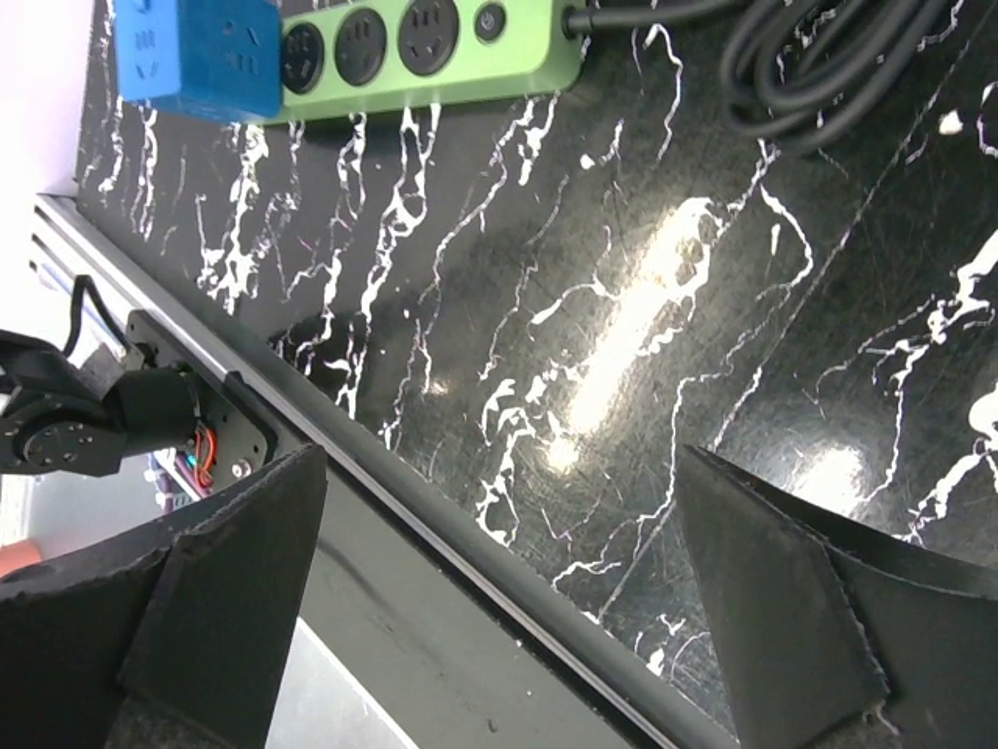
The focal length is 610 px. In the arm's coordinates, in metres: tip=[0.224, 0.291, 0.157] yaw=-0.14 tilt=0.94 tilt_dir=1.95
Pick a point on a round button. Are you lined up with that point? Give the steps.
Round button: pixel (487, 27)
Going straight down, the gripper lands at: (686, 399)
Gap right in the image ≈ -0.077 m
Gap up in the image ≈ 0.163 m
Image right, in the arm's axes = (cos(yaw), sin(yaw)) = (cos(-0.14), sin(-0.14)) = (0.990, -0.140)
Image up, in the arm's axes = (-sin(yaw), cos(yaw)) = (0.140, 0.990)
Move = gap right × image right + gap up × image up = -0.077 × (0.990, -0.140) + 0.163 × (0.140, 0.990) = (-0.053, 0.172) m
New position = tip + move = (0.224, 0.291) + (-0.053, 0.172) = (0.171, 0.463) m
Distance to move = √((-0.053)² + 0.172²) = 0.180 m
Lined up (within 0.02 m)? 0.180 ≥ 0.02, so no
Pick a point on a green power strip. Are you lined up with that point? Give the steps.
Green power strip: pixel (379, 55)
Going straight down, the gripper lands at: (686, 399)
Gap right in the image ≈ -0.143 m
Gap up in the image ≈ 0.167 m
Image right, in the arm's axes = (cos(yaw), sin(yaw)) = (cos(-0.14), sin(-0.14)) = (0.990, -0.140)
Image up, in the arm's axes = (-sin(yaw), cos(yaw)) = (0.140, 0.990)
Move = gap right × image right + gap up × image up = -0.143 × (0.990, -0.140) + 0.167 × (0.140, 0.990) = (-0.118, 0.185) m
New position = tip + move = (0.224, 0.291) + (-0.118, 0.185) = (0.106, 0.476) m
Distance to move = √((-0.118)² + 0.185²) = 0.219 m
Lined up (within 0.02 m)? 0.219 ≥ 0.02, so no
